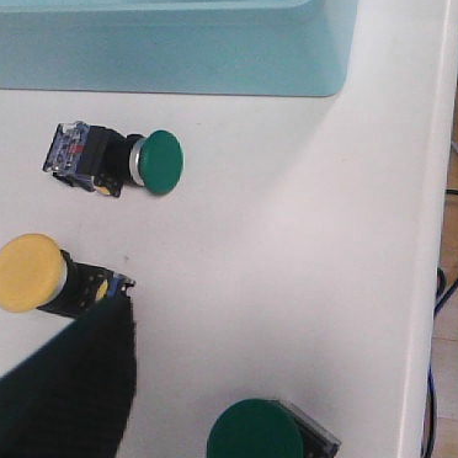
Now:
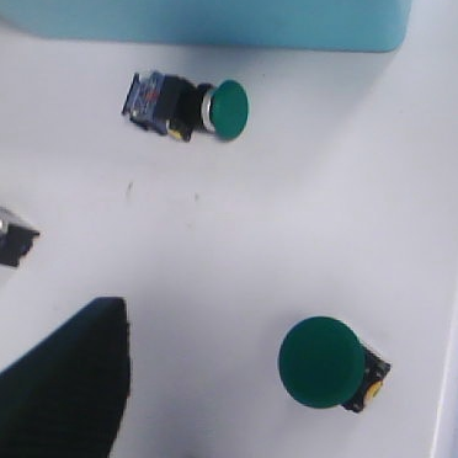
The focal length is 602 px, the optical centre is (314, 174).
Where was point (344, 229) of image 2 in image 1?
[286, 289]
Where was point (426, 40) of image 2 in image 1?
[368, 84]
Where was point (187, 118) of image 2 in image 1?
[115, 172]
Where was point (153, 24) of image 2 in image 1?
[77, 72]
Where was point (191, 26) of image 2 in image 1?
[118, 74]
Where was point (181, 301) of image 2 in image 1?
hidden
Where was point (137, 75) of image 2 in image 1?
[60, 127]
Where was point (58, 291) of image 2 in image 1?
out of view
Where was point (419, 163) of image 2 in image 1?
[364, 214]
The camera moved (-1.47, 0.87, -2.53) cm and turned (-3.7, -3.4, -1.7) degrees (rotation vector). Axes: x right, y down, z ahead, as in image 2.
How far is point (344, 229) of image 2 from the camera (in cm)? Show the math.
Same point in image 1: (286, 289)
Lens distortion: small
Without the rotation = (286, 289) rotated by (3.7, 3.4, 1.7) degrees = (319, 249)
Disparity in x = 319 - 344 = -25 px
Pixels from centre = 319 - 314 = 5 px
Depth = (focal length * move right - pixels from centre * move ahead) / disparity = (602 * (-1.47) - 5 * (-2.53)) / (-25) = (-884.94 - (-12.65)) / (-25) = -872.29 / (-25) = 34.9 cm
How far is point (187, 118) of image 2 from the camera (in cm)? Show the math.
Same point in image 1: (115, 172)
Lens distortion: small
Without the rotation = (115, 172) rotated by (3.7, 3.4, 1.7) degrees = (154, 128)
Disparity in x = 154 - 187 = -33 px
Pixels from centre = 154 - 314 = -160 px
Depth = (focal length * move right - pixels from centre * move ahead) / disparity = (602 * (-1.47) - (-160) * (-2.53)) / (-33) = (-884.94 - 404.8) / (-33) = -1289.74 / (-33) = 39.1 cm
